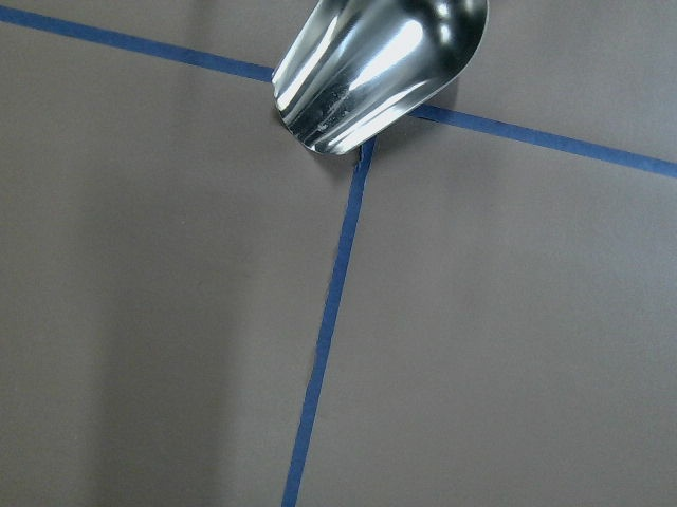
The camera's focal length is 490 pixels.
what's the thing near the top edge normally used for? It looks like a scoop, normally used for scooping up loose dry goods such as flour, grain or ice.
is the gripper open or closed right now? Can't tell, no gripper fingers or jaws are clearly visible in this view.
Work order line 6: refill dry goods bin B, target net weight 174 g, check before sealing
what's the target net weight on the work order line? 174 g
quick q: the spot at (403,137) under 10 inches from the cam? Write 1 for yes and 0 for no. 0
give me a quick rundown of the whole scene A shiny metal scoop lies on a plain greyish surface, partly cut off by the top of the frame. Blue lines that look like tape cross the surface, one running across the upper part and another running down from it. The rest of the surface is empty.
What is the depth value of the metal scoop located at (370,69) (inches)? 12.3
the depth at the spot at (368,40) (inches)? 12.2
